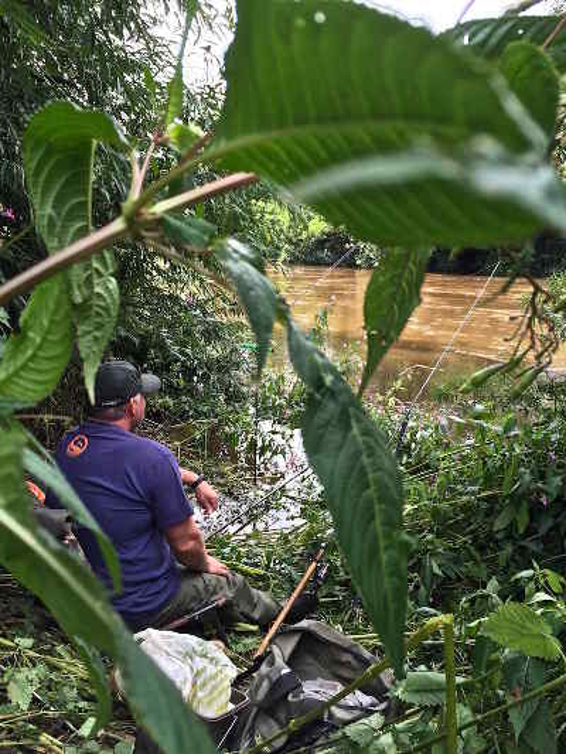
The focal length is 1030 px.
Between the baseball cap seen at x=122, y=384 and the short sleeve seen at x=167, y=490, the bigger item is the short sleeve.
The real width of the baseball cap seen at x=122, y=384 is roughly 0.17 m.
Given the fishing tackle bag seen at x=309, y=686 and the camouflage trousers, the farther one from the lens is the camouflage trousers.
